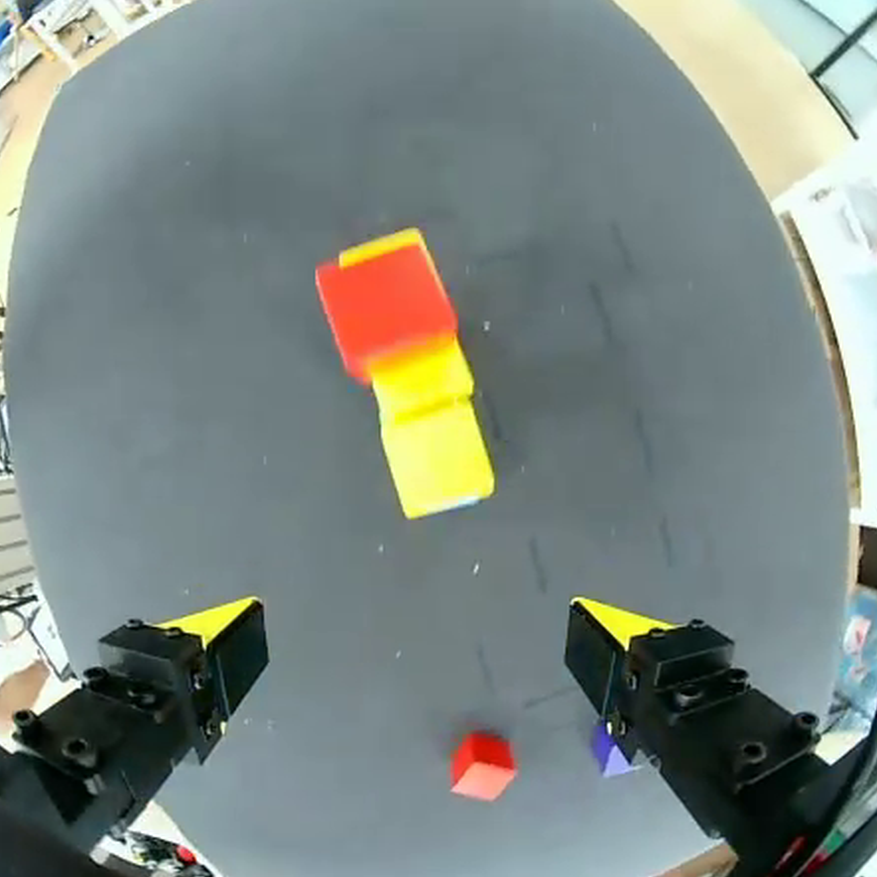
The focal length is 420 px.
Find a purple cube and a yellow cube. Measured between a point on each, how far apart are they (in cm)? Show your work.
Purple cube: at (606, 751), depth ≈ 20.4 cm
Yellow cube: at (439, 461), depth ≈ 13.0 cm
Difference in the image plane ≈ 21.6 cm
Depth difference = 20.4 - 13.0 = 7.4 cm
Total distance = sqrt(difference in the image plane^2 + depth difference^2) = sqrt(21.6^2 + 7.4^2) = 22.8 cm
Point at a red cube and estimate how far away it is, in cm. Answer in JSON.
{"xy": [483, 770], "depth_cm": 19.4}
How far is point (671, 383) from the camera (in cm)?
21.9
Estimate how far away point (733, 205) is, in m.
0.215
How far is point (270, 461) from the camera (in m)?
0.220
